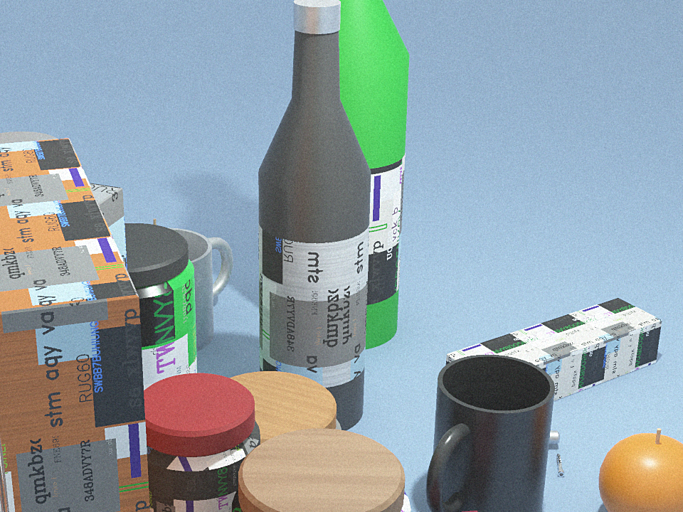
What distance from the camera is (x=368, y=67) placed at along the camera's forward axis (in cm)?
89.5

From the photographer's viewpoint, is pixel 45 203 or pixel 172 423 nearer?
pixel 45 203

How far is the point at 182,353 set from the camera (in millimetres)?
858

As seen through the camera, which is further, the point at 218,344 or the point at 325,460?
the point at 218,344

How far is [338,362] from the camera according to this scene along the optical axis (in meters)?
0.852

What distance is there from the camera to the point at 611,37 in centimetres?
195.0

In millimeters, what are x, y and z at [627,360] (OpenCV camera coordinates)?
(222, 81, 958)

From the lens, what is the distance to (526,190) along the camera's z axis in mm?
1326

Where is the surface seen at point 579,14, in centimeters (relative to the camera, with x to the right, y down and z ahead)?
(40.4, -41.0, 208.9)

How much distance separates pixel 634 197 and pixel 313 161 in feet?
2.018

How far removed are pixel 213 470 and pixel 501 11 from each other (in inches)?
63.86

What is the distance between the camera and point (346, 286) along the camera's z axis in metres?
0.831

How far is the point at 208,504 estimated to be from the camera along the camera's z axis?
610 millimetres

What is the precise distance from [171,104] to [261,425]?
0.940 meters

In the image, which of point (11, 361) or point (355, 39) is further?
point (355, 39)

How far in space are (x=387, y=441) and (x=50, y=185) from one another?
0.390m

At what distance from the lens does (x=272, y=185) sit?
806 millimetres
